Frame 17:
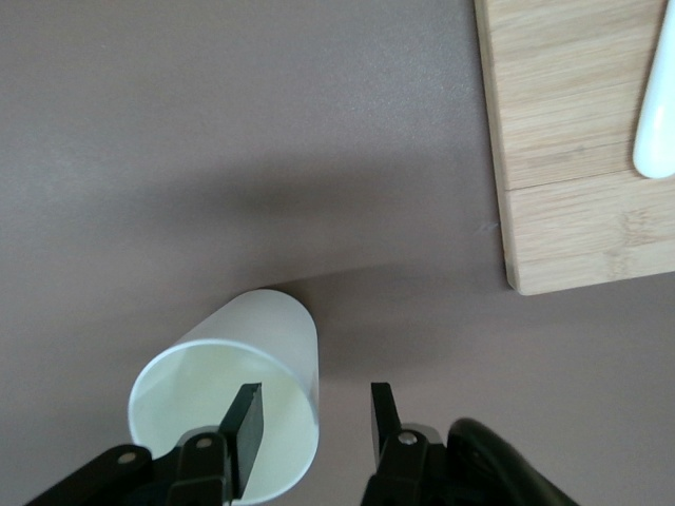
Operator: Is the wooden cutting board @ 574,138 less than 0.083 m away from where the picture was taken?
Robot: No
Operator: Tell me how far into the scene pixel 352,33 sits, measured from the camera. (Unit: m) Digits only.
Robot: 0.191
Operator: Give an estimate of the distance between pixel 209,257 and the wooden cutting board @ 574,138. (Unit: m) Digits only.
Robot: 0.192
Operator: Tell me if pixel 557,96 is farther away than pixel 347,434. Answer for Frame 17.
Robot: No
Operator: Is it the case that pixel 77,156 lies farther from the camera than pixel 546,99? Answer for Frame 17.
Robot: Yes
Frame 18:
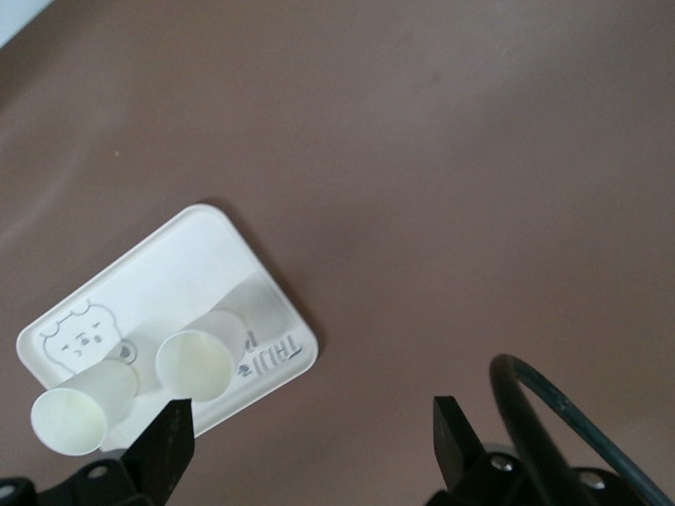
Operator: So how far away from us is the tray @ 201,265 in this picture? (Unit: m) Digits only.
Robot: 0.445
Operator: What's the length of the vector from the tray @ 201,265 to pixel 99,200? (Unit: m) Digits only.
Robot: 0.129
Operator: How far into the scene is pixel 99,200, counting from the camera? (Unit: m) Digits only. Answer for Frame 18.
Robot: 0.437
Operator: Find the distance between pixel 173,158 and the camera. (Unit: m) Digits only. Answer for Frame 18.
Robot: 0.424
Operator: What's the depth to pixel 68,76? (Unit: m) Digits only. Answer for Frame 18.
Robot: 0.409
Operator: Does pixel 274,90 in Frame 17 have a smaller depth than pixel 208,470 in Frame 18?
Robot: Yes
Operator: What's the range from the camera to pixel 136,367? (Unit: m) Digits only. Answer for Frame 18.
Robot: 0.478
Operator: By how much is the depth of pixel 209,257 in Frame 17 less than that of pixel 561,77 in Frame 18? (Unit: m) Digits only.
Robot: 0.164
